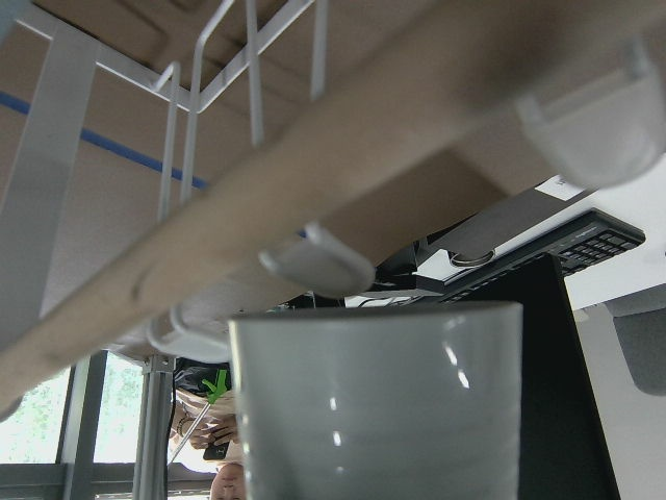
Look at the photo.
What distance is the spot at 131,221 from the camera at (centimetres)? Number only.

37.8

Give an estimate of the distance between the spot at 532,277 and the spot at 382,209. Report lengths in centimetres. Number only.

15.5

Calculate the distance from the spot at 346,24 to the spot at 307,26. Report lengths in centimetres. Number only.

1.9

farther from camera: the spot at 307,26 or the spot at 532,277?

spot at 532,277

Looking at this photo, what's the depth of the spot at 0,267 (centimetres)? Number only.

16.3

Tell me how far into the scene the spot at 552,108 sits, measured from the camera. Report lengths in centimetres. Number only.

8.1

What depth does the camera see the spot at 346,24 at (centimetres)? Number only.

23.9

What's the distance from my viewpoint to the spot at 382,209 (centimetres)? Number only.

39.1

